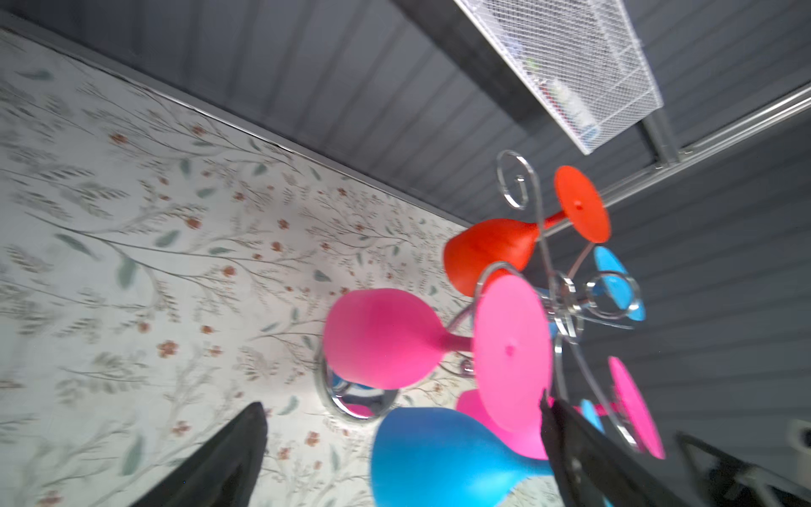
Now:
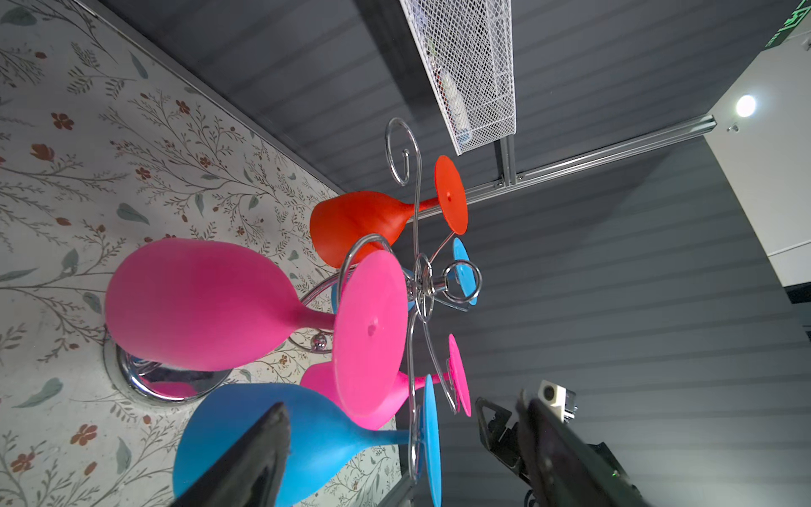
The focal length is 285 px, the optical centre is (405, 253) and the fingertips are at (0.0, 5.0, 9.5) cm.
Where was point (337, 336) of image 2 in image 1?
[478, 358]
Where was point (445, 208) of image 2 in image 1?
[576, 218]
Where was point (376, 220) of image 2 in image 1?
[502, 245]
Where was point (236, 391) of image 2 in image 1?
[405, 414]
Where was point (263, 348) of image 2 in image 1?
[422, 370]
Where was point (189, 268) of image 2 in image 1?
[366, 313]
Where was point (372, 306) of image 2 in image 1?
[507, 328]
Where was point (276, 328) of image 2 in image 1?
[431, 353]
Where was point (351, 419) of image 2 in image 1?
[507, 446]
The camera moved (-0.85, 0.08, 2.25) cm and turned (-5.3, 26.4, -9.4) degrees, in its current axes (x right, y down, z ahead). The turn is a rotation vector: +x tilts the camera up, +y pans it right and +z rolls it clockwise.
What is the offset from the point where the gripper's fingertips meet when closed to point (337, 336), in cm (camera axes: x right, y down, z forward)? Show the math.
In image 1: (478, 358)
Lens distortion: small, but non-square pixels can throw off triangulation
Depth ≈ 11.5 cm
Right of the camera ≈ -2.7 cm
Down from the camera ≈ 3.2 cm
Offset = (right, down, depth) − fingertips = (-2.7, 3.2, 11.5) − (0.0, 5.0, 9.5) = (-2.7, -1.8, 2.0) cm
Would closing now pinch that exact spot? no
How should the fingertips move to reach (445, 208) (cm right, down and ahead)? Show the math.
In image 1: (576, 218)
Lens distortion: small
Without the rotation = (576, 218) rotated by (5.3, -26.4, 9.4) degrees = (434, 212)
Parallax in x = 434 − 445 = -11 px
Pixels from centre = 434 − 405 = 29 px
Depth = (focal length × move right − pixels from centre × move ahead) ÷ parallax = (285 × (-0.85) − 29 × 2.25) ÷ (-11) = (-242.25 − 65.25) ÷ (-11) = -307.5 ÷ (-11) = 28.0 cm
Right of the camera ≈ 3.9 cm
Down from the camera ≈ -4.1 cm
Offset = (right, down, depth) − fingertips = (3.9, -4.1, 28.0) − (0.0, 5.0, 9.5) = (3.9, -9.1, 18.5) cm
Would closing now pinch that exact spot? no
